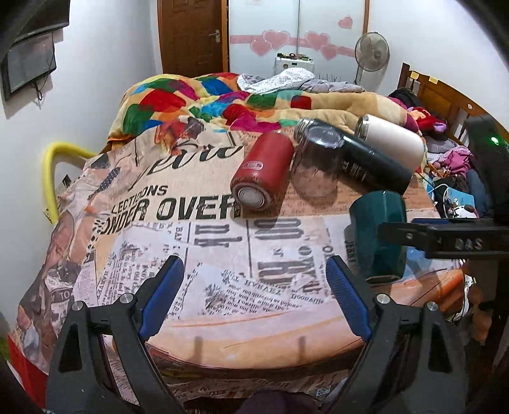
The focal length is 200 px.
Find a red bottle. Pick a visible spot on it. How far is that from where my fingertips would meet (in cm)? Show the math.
Where the fingertips would meet: at (255, 256), depth ≈ 13.1 cm
Red bottle: at (257, 183), depth ≈ 20.7 cm
Forward = object depth − fingertip depth = 20.7 − 13.1 = 7.6 cm
Right of the fingertips ≈ 0.2 cm
Down from the fingertips ≈ -5.8 cm
Total distance = √(forward² + right² + down²) = √(7.6² + 0.2² + (-5.8)²) = 9.6 cm
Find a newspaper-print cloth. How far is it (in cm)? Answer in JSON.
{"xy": [255, 318], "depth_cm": 16.7}
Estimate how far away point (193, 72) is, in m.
2.107
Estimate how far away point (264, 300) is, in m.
0.179
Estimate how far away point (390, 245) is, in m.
0.149
